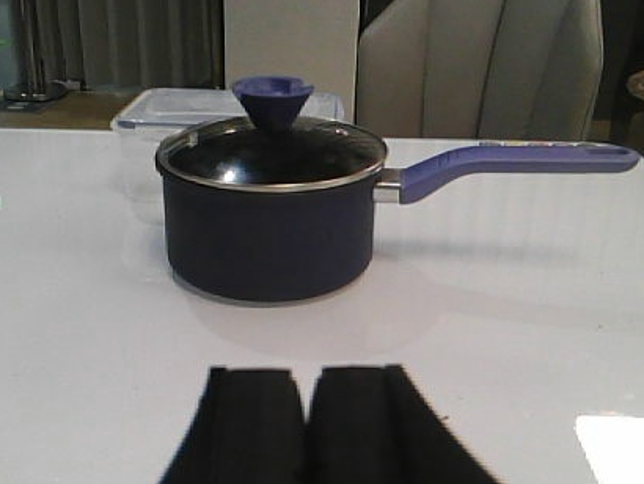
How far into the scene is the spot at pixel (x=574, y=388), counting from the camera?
46.7 centimetres.
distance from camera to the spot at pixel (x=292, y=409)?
10.6 centimetres.
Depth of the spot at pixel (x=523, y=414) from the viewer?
44.3 centimetres.
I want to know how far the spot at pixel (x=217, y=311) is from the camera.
53.4 centimetres.
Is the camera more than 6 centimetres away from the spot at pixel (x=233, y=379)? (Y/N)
Y.
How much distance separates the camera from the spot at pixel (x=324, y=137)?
57.6 centimetres.
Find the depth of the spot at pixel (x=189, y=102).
73.7 centimetres.
